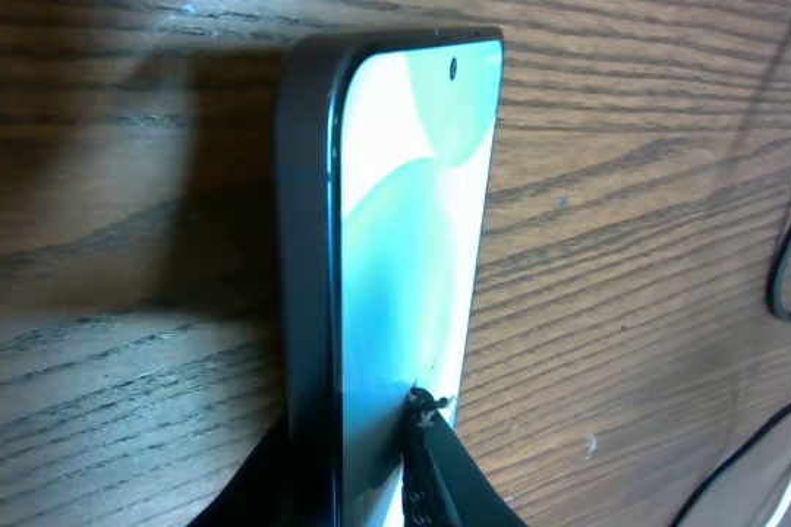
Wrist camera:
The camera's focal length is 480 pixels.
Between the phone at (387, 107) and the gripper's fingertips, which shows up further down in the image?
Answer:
the gripper's fingertips
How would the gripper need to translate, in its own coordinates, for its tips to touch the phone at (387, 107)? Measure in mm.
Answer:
7 mm right, 63 mm up, 1 mm back
